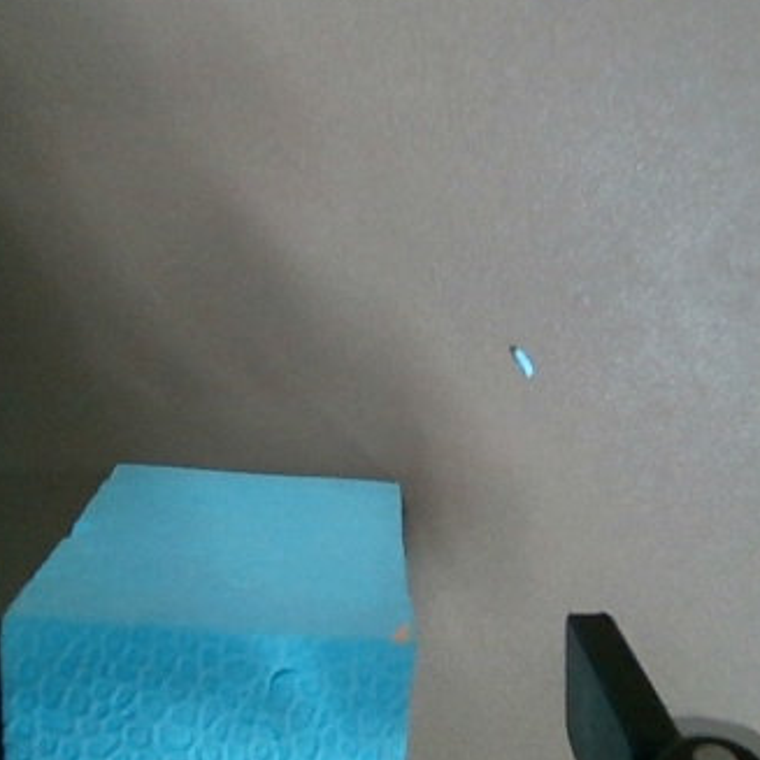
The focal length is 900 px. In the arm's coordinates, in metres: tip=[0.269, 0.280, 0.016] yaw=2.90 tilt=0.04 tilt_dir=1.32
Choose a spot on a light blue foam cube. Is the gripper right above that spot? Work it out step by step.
Light blue foam cube: at (217, 693)
Spot straight below the gripper: (304, 630)
Gap right in the image ≈ -0.010 m
Gap up in the image ≈ 0.014 m (as if seen from straight overhead; perspective puts the point's pixel below the landing spot)
Image right, in the arm's axes = (cos(yaw), sin(yaw)) = (cos(2.90), sin(2.90)) = (-0.971, 0.239)
Image up, in the arm's axes = (-sin(yaw), cos(yaw)) = (-0.239, -0.971)
Move = gap right × image right + gap up × image up = -0.010 × (-0.971, 0.239) + 0.014 × (-0.239, -0.971) = (0.006, -0.016) m
Target = tip + move = (0.269, 0.280) + (0.006, -0.016) = (0.275, 0.264) m
Length of the move = √(0.006² + (-0.016)²) = 0.017 m
Lined up (within 0.02 m)? 0.017 < 0.02, so yes
